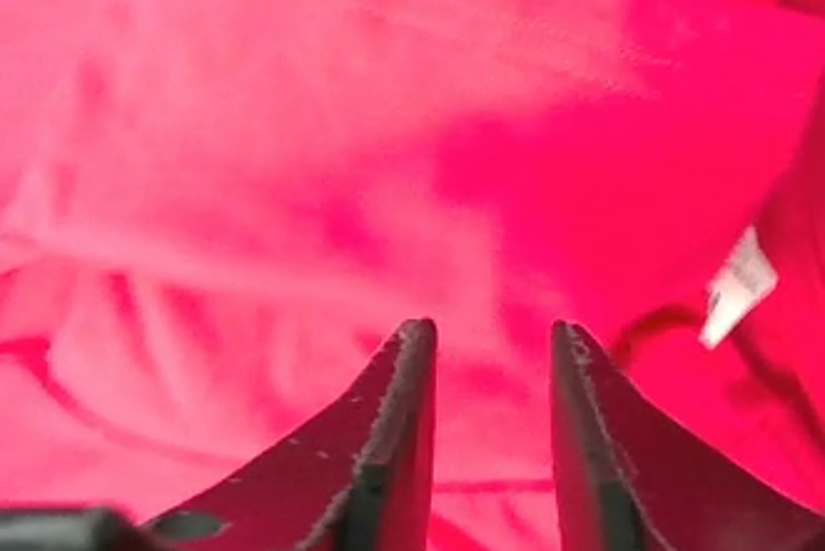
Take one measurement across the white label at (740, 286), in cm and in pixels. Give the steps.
Actual span: about 2.2 cm
Endpoints: (703, 343), (764, 252)
Span in the image = sqrt((764 - 703)^2 + (343 - 252)^2) = 110 px
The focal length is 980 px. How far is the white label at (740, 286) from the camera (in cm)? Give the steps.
Distance = focal length * actual span / span in the image = 980 * 2.2 / 110 = 19.6 cm
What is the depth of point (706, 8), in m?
0.176
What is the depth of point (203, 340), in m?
0.257
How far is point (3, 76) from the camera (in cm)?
28.6
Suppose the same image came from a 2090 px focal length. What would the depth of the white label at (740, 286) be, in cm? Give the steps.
Distance = focal length * actual span / span in the image = 2090 * 2.2 / 110 = 41.8 cm
